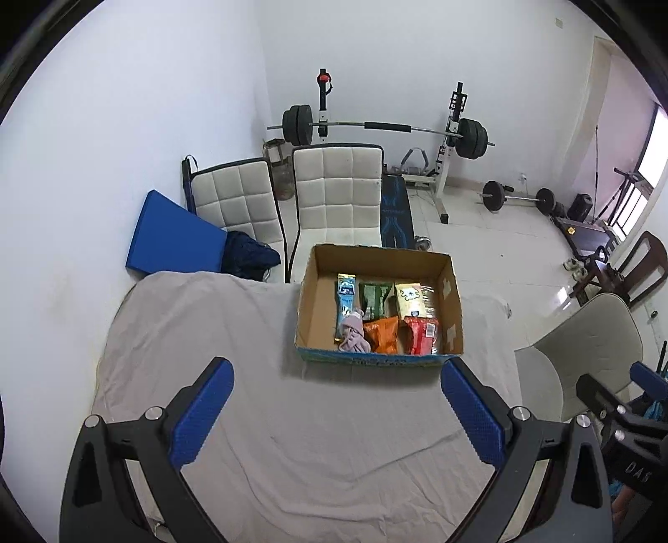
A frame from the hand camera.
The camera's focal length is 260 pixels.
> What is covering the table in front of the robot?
A plain grey cloth
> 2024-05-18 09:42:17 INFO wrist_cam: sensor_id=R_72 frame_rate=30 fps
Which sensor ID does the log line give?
The log line gives the sensor ID as R_72.
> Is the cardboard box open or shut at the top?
Open
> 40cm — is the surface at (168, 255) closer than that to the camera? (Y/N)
N.
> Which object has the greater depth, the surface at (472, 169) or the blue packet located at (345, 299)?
The surface at (472, 169).
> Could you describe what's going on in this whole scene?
A robot's two dark arms with blue pads reach over a table covered with a grey cloth, where a box holds several colourful packets. Behind it are white cushioned chairs, a blue panel leaning by the wall, and a barbell on a rack in a white-walled room.
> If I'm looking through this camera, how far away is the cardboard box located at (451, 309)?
Approximately 53.3cm.
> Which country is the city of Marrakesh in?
Morocco
